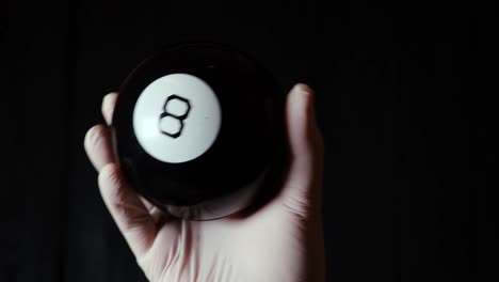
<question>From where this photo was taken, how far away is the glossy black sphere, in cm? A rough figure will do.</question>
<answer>39 centimetres</answer>
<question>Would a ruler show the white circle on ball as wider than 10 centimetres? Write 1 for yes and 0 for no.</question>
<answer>0</answer>
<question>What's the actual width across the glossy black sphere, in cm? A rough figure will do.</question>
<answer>10 centimetres</answer>
